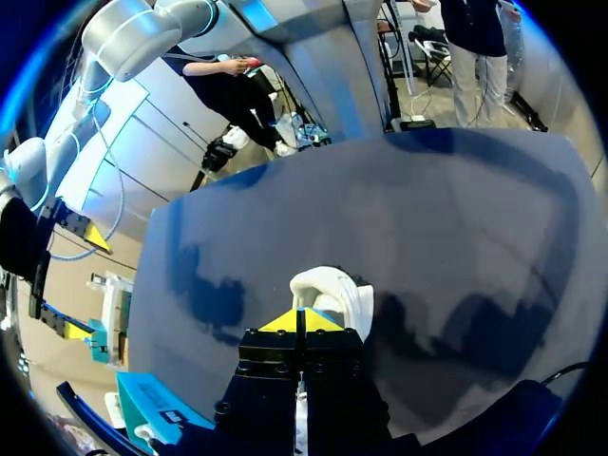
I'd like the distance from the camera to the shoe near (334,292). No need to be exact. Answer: Around 7 inches.
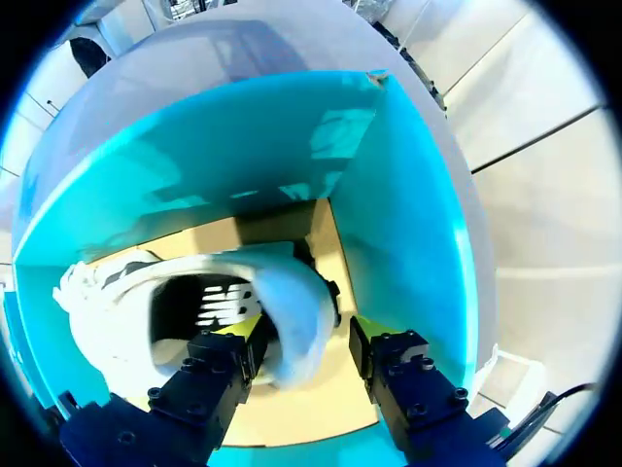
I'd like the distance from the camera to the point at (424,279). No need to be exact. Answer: Around 3 inches.
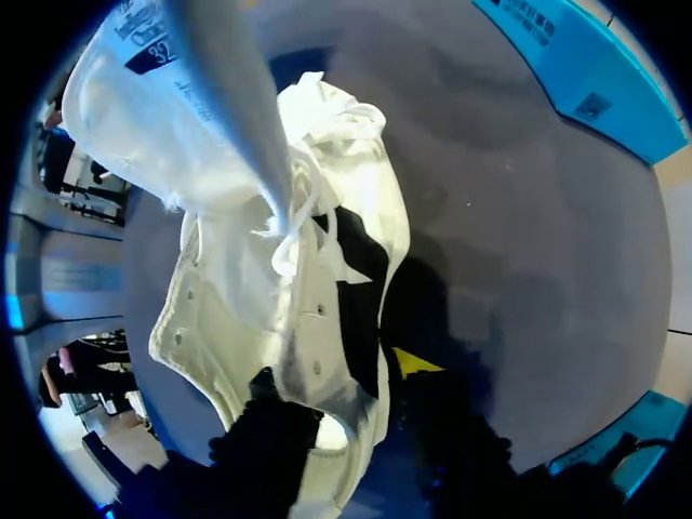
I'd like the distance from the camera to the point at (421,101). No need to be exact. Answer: Around 6 inches.
